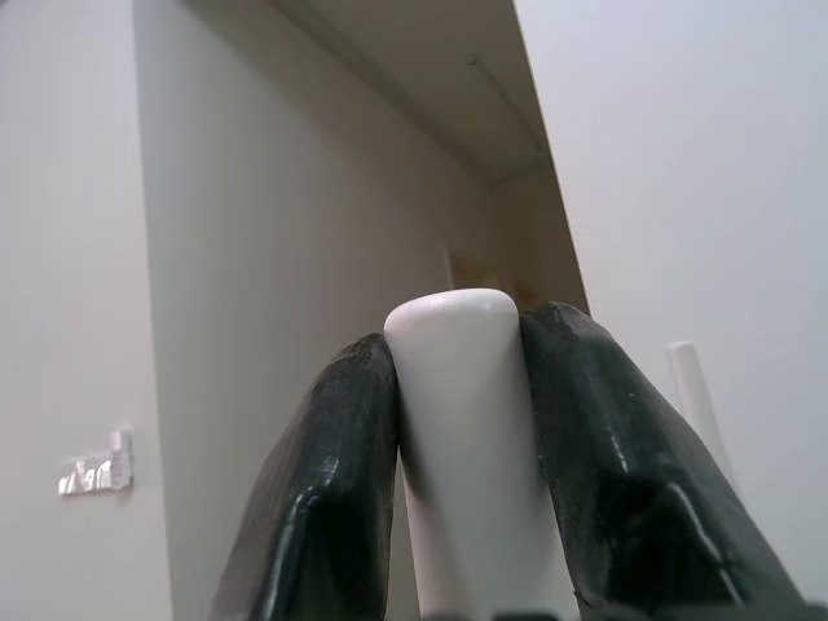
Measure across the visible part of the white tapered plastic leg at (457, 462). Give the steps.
Real span: about 2.3 cm
Edge pixels: (407, 471), (534, 450)
Span in pixels = sqrt((534 - 407)^2 + (471 - 450)^2) = 129 px
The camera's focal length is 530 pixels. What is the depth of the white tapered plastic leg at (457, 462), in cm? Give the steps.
Distance = focal length * real span / span in pixels = 530 * 2.3 / 129 = 9.4 cm
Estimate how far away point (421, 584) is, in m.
0.10
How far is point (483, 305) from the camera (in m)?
0.09
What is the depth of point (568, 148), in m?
0.83
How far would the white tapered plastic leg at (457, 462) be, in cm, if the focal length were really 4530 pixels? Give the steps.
Distance = focal length * real span / span in pixels = 4530 * 2.3 / 129 = 80.8 cm
